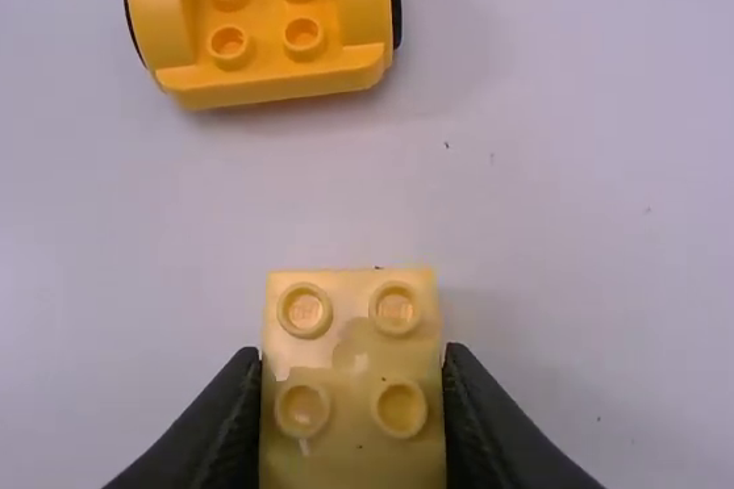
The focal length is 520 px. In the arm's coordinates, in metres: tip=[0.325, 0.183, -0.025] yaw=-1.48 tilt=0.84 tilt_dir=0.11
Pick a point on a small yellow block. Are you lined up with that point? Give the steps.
Small yellow block: pixel (350, 326)
Spot straight below the gripper: (355, 376)
Error right in the picture ≈ 0.000 m
Error up in the picture ≈ 0.008 m
Picture right, in the arm's axes = (cos(yaw), sin(yaw)) = (cos(-1.48), sin(-1.48)) = (0.091, -0.996)
Picture up, in the arm's axes = (-sin(yaw), cos(yaw)) = (0.996, 0.091)
Move = error right × picture right + error up × picture up = 0.000 × (0.091, -0.996) + 0.008 × (0.996, 0.091) = (0.008, 0.001) m
Target = tip + move = (0.325, 0.183) + (0.008, 0.001) = (0.333, 0.184) m
Distance to move = √(0.008² + 0.001²) = 0.008 m
Lined up (within 0.02 m)? 0.008 < 0.02, so yes
